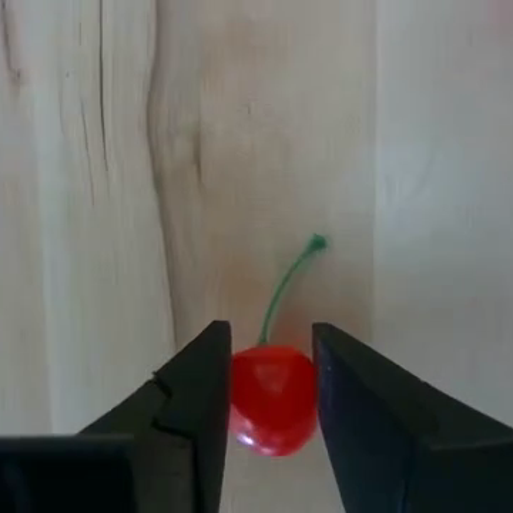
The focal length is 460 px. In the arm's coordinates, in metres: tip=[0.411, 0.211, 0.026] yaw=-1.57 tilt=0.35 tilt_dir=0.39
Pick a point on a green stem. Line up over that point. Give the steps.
Green stem: pixel (318, 244)
Where the gripper would land: (271, 341)
Gap right in the picture ≈ 0.011 m
Gap up in the picture ≈ 0.023 m
Picture right, in the arm's axes = (cos(yaw), sin(yaw)) = (cos(-1.57), sin(-1.57)) = (0.001, -1.000)
Picture up, in the arm's axes = (-sin(yaw), cos(yaw)) = (1.000, 0.001)
Move = gap right × picture right + gap up × picture up = 0.011 × (0.001, -1.000) + 0.023 × (1.000, 0.001) = (0.023, -0.011) m
Goal = tip + move = (0.411, 0.211) + (0.023, -0.011) = (0.434, 0.200) m
Length of the move = √(0.023² + (-0.011)²) = 0.025 m
Lined up already (within 0.02 m)? 0.025 ≥ 0.02, so no
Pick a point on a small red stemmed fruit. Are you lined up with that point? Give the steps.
Small red stemmed fruit: pixel (274, 372)
Where the gripper would land: (271, 341)
Gap right in the picture ≈ 0.001 m
Gap up in the picture ≈ -0.006 m
Picture right, in the arm's axes = (cos(yaw), sin(yaw)) = (cos(-1.57), sin(-1.57)) = (0.001, -1.000)
Picture up, in the arm's axes = (-sin(yaw), cos(yaw)) = (1.000, 0.001)
Move = gap right × picture right + gap up × picture up = 0.001 × (0.001, -1.000) + (-0.006) × (1.000, 0.001) = (-0.006, -0.001) m
Goal = tip + move = (0.411, 0.211) + (-0.006, -0.001) = (0.405, 0.210) m
Length of the move = √((-0.006)² + (-0.001)²) = 0.006 m
Lined up (within 0.02 m)? 0.006 < 0.02, so yes
